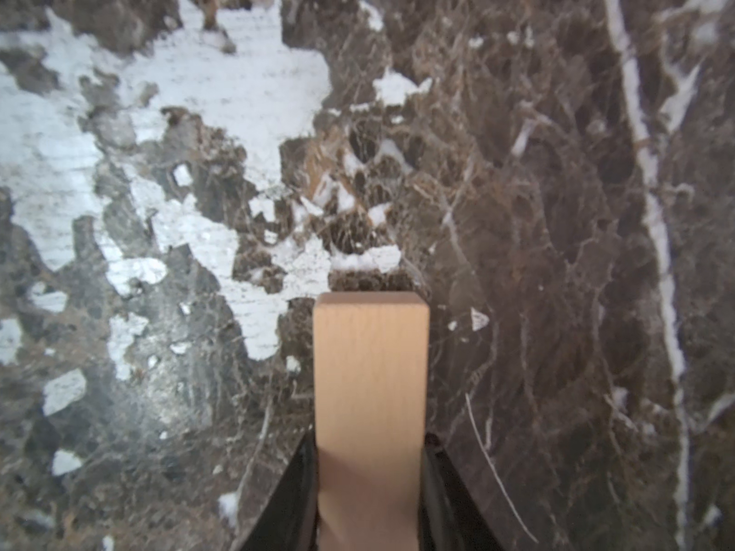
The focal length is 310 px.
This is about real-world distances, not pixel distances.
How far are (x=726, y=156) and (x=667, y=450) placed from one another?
10.2 centimetres

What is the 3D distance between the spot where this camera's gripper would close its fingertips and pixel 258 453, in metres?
0.037

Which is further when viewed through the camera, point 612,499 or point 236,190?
point 612,499

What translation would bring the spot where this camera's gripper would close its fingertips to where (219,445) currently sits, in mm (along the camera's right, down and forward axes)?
(-48, 0, 3)

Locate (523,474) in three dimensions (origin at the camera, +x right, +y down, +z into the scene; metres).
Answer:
(0.058, 0.068, 0.113)

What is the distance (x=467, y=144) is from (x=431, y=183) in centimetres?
1.6

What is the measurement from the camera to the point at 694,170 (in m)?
0.105

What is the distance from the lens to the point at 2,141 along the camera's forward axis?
81 mm

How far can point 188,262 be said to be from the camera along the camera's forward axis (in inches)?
3.52

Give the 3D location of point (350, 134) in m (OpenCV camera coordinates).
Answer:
(-0.005, -0.038, 0.090)

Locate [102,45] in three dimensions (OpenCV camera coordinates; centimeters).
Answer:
(-6.9, -5.6, 8.1)

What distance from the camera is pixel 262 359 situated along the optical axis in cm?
9.6

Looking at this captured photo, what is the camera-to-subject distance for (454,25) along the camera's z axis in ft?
0.295

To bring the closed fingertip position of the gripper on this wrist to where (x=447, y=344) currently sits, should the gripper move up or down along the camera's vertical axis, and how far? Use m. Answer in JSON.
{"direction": "up", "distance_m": 0.030}

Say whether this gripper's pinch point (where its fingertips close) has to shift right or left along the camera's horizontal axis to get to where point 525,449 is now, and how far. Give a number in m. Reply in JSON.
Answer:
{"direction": "right", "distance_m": 0.057}

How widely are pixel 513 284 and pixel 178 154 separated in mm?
108

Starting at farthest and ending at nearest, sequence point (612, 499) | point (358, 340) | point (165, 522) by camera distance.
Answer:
point (612, 499), point (165, 522), point (358, 340)

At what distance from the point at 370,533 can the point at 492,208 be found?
0.097 meters

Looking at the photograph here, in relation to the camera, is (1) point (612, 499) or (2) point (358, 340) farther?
(1) point (612, 499)

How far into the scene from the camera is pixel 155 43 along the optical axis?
8.2 cm

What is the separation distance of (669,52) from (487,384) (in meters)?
0.116

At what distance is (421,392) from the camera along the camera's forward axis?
8.2 centimetres

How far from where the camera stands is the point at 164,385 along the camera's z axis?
0.094m

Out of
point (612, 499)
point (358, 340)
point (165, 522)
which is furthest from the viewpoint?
point (612, 499)

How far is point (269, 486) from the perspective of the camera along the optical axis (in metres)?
0.102

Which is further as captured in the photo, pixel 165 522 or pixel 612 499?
pixel 612 499

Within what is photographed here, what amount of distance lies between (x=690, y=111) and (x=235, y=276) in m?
0.155
